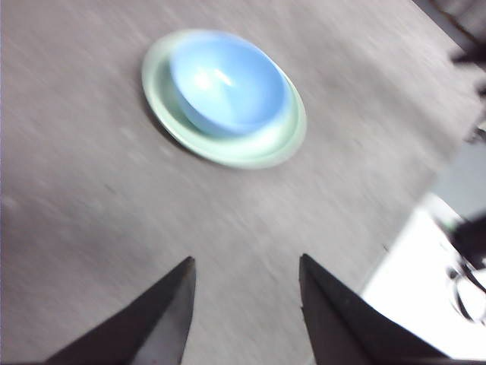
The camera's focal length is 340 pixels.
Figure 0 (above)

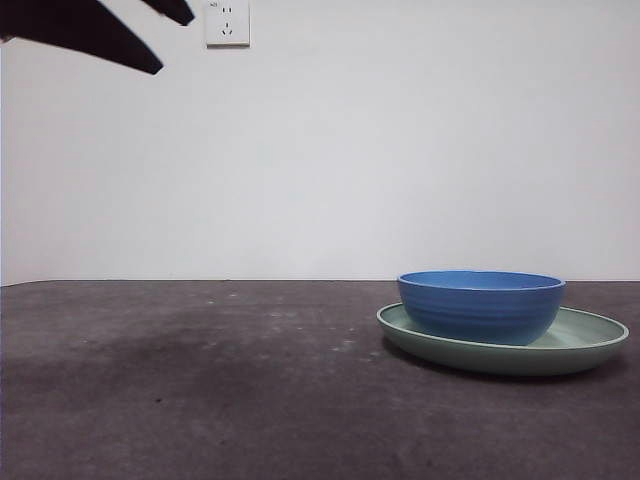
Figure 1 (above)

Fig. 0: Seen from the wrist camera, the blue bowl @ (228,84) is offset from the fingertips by 1 inch left.
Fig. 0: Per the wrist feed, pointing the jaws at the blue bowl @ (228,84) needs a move up.
